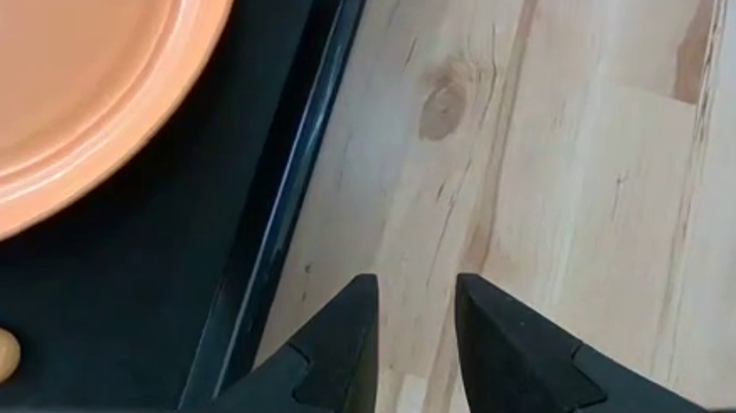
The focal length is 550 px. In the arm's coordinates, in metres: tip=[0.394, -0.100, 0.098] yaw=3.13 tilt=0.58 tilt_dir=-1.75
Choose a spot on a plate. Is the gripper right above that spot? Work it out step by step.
Plate: pixel (31, 9)
Spot straight below the gripper: (373, 314)
Error right in the image ≈ -0.135 m
Error up in the image ≈ 0.118 m
Image right, in the arm's axes = (cos(yaw), sin(yaw)) = (cos(3.13), sin(3.13)) = (-1.000, 0.012)
Image up, in the arm's axes = (-sin(yaw), cos(yaw)) = (-0.012, -1.000)
Move = error right * image right + error up * image up = -0.135 * (-1.000, 0.012) + 0.118 * (-0.012, -1.000) = (0.134, -0.120) m
New position = tip + move = (0.394, -0.100) + (0.134, -0.120) = (0.528, -0.220) m
Distance to move = sqrt(0.134^2 + (-0.120)^2) = 0.180 m
Lined up (within 0.02 m)? 0.180 >= 0.02, so no
